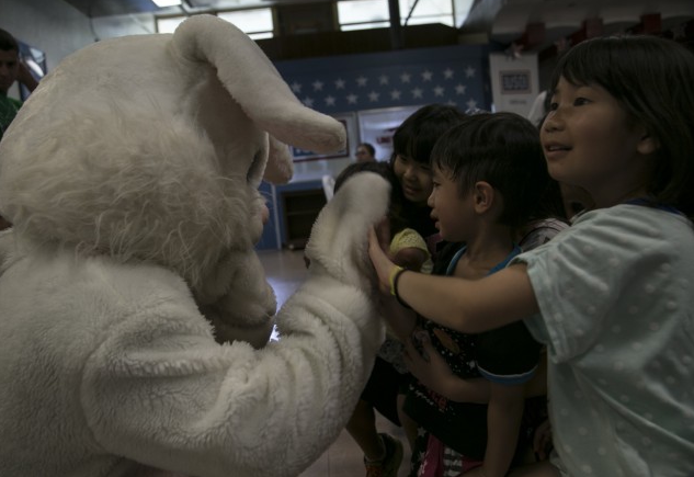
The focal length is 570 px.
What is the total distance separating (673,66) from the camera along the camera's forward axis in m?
0.82

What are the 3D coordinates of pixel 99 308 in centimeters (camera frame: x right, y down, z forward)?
(-30, 8, 68)

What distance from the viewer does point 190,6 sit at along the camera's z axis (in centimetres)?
888

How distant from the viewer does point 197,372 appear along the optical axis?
0.69m

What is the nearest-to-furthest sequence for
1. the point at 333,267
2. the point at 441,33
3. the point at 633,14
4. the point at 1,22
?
the point at 333,267 → the point at 1,22 → the point at 633,14 → the point at 441,33

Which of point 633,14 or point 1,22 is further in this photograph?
point 633,14

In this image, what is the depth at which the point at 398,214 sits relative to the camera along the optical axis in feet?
4.22

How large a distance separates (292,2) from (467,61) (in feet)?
11.3

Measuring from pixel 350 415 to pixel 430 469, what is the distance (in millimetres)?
432

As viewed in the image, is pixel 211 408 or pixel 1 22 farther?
pixel 1 22

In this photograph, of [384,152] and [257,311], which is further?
[384,152]

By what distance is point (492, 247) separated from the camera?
3.31ft

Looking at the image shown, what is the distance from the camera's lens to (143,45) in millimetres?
831

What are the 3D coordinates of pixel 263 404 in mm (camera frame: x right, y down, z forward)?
(-103, 204, 697)

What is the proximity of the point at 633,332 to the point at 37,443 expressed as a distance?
2.66 feet

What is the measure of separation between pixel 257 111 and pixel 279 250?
706 cm

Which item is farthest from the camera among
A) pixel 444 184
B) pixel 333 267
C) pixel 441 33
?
pixel 441 33

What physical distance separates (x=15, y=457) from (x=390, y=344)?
37.2 inches

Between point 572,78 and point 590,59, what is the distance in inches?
1.4

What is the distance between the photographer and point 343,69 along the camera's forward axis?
25.9 feet

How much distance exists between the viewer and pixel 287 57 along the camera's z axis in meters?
8.48

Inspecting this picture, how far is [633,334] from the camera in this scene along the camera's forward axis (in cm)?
80

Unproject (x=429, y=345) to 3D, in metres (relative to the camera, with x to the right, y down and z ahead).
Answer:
(0.16, 0.20, 1.08)
